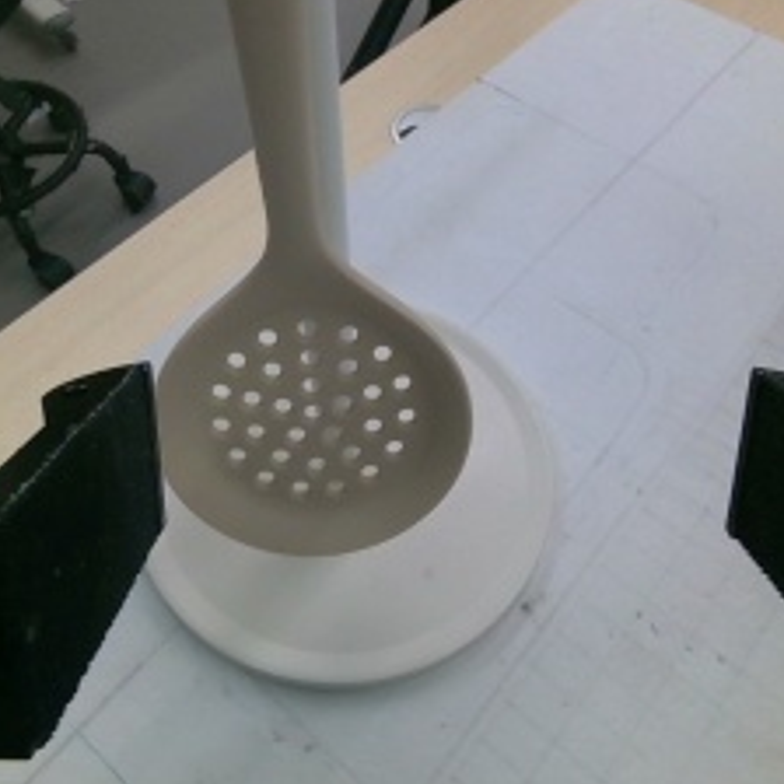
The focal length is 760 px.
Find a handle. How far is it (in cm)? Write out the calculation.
Position in the image: (292, 96)
Edges: (249, 107), (336, 99)
Size in the image = √((336 - 249)² + (107 - 99)²) = 87 px
True size ≈ 2.2 cm
Depth = focal length × true size / size in the image = 760 × 2.2 / 87 = 19.2 cm
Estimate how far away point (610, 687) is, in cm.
33.5
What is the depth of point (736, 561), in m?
0.367
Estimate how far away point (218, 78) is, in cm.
155.0
